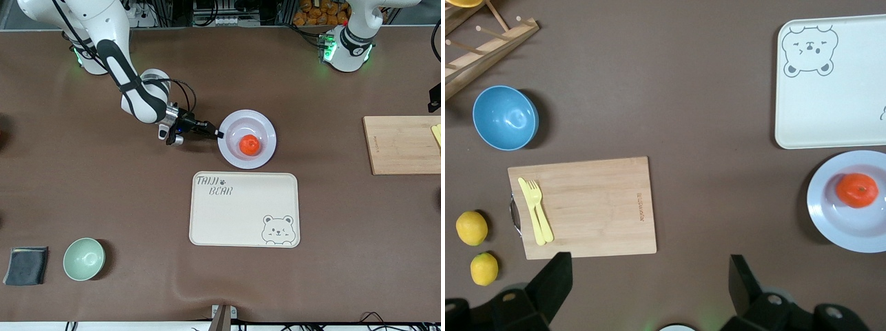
Please tell me the depth of point x=826, y=279 as seen from the camera. Measure in cm. Round it. Digits only. 67
Please tell me the depth of the plate @ x=831, y=214 as seen from the camera. Measure in cm. Round it. Digits only. 61
Please tell me the depth of point x=596, y=99 as seen from the camera. Measure in cm. Round it. Digits only. 60
Please tell me the depth of point x=681, y=120 as seen from the camera. Measure in cm. Round it. Digits only. 60
Please tell me the depth of point x=718, y=12 as seen from the camera. Measure in cm. Round it. Digits only. 55
